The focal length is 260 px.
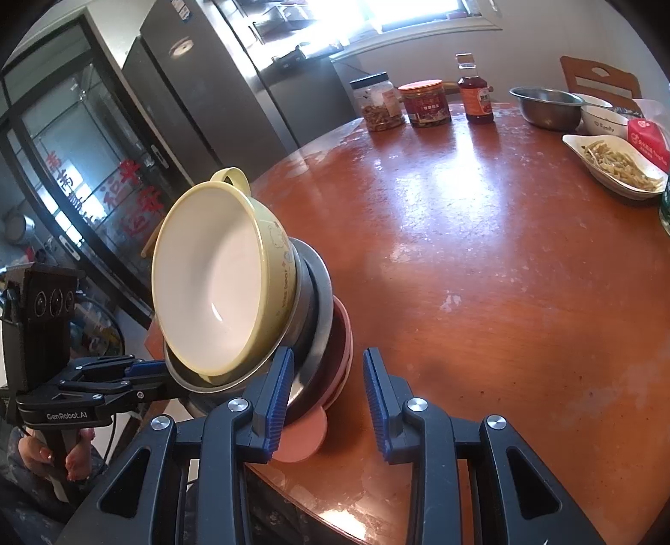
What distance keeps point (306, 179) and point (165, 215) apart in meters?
1.506

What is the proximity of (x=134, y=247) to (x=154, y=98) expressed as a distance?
0.956 meters

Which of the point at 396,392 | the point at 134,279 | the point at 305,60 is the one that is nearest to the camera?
the point at 396,392

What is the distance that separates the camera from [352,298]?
238 mm

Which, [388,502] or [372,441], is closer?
[388,502]

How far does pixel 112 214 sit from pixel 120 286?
18.44 inches

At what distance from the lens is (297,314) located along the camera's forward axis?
0.140 m

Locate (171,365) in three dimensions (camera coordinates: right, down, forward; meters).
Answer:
(-0.107, 0.060, 0.142)

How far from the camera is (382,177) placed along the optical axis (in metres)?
0.384

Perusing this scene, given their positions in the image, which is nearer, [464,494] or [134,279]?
[464,494]

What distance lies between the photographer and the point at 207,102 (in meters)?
0.916

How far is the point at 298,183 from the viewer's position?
0.504m

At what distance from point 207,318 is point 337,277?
0.137 m

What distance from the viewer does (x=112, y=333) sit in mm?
1978

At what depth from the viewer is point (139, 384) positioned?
13.2 centimetres

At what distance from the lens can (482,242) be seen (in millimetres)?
221

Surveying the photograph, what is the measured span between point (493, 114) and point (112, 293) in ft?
6.596

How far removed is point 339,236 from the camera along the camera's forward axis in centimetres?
31.5

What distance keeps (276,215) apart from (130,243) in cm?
152.3

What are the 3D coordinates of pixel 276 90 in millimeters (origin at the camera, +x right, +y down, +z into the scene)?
(-236, -751, 880)

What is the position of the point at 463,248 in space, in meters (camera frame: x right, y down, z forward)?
(0.119, -0.023, 0.226)

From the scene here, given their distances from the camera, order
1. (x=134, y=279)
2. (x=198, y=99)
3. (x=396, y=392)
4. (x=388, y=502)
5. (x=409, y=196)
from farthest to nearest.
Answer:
(x=134, y=279), (x=198, y=99), (x=409, y=196), (x=388, y=502), (x=396, y=392)
